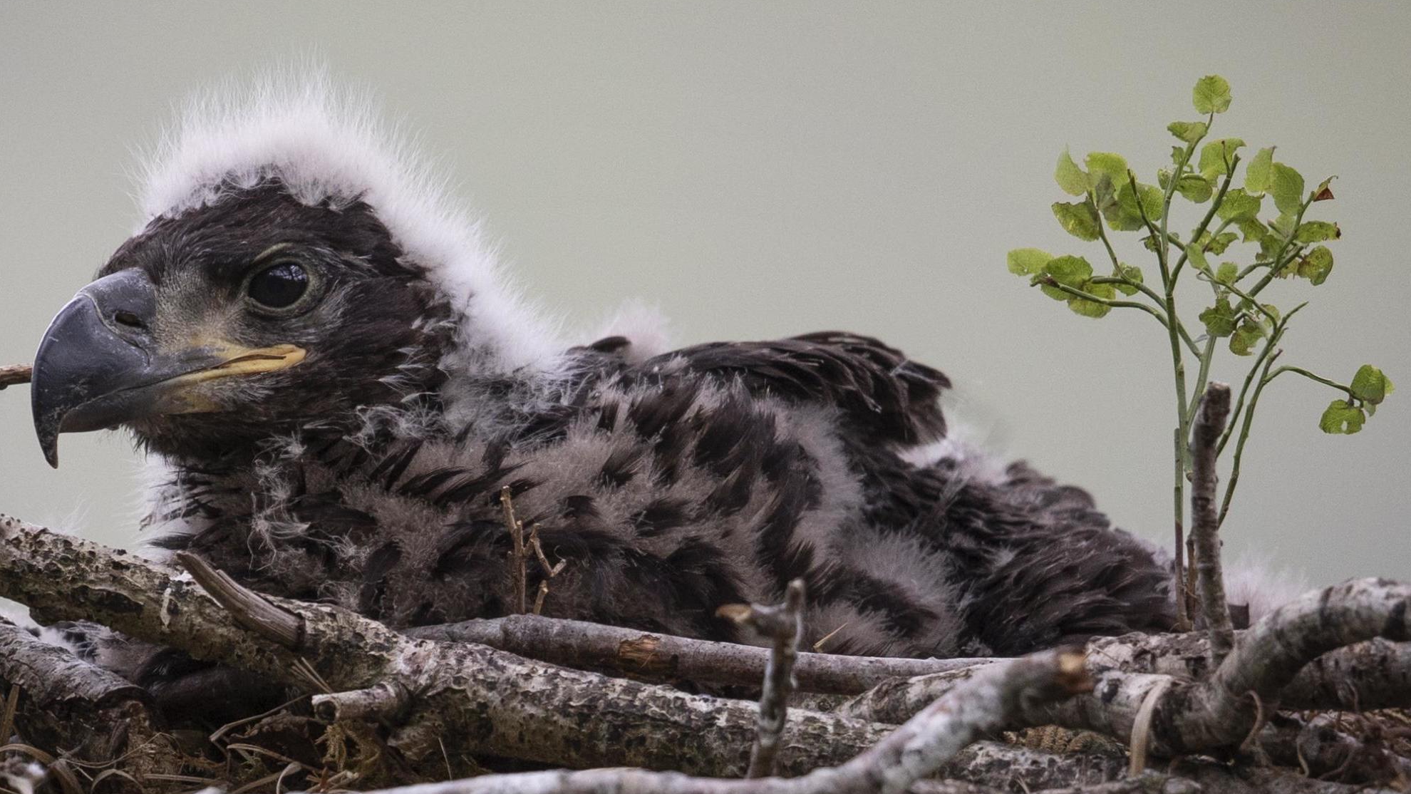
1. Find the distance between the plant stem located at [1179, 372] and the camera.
Around 73.1 cm
